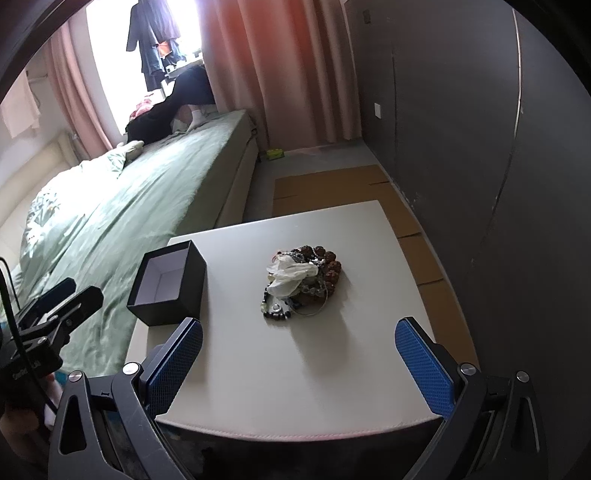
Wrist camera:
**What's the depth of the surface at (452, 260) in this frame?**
0.68 m

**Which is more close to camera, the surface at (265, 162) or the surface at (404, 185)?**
the surface at (404, 185)

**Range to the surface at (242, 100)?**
1.41 m

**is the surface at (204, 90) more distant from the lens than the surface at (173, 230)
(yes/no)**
yes

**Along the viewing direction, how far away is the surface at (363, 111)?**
1.39 m

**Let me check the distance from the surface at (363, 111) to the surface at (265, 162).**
0.82 m

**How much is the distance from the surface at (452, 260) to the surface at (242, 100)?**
1.59 m

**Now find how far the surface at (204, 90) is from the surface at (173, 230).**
1.40 m

